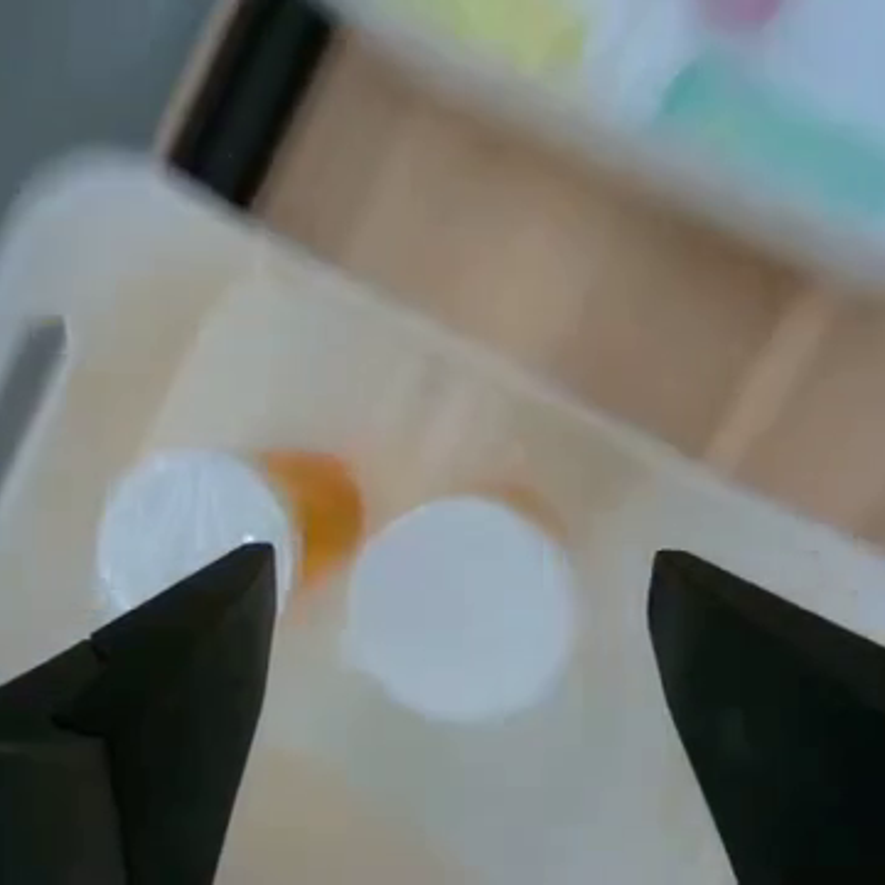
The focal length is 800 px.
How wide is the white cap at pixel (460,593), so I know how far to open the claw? The real-world width of the white cap at pixel (460,593) is close to 3.9 cm.
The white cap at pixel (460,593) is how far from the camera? The distance between the lens and the white cap at pixel (460,593) is 13.5 cm.
